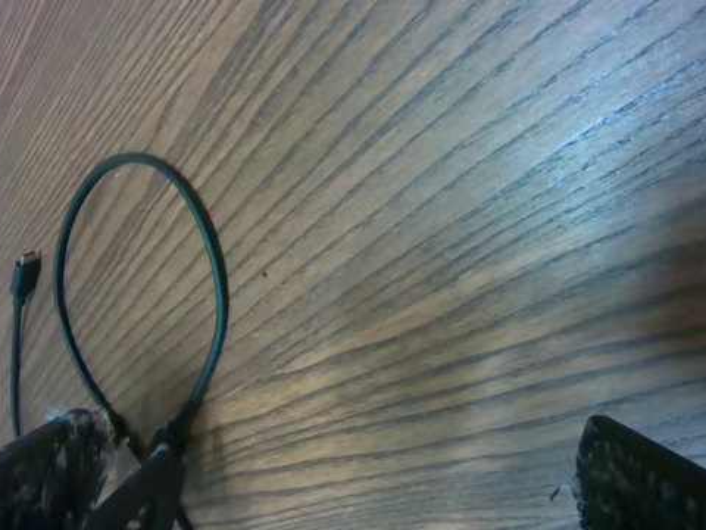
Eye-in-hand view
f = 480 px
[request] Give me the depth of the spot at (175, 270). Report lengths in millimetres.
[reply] The camera is 210 millimetres from the spot at (175, 270).
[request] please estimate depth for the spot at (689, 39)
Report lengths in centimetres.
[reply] About 10.3 centimetres from the camera.
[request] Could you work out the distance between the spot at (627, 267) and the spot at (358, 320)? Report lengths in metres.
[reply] Around 0.081 metres, point to point.
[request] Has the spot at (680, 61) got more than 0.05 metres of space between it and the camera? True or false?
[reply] True
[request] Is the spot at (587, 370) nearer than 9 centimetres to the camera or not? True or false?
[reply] False
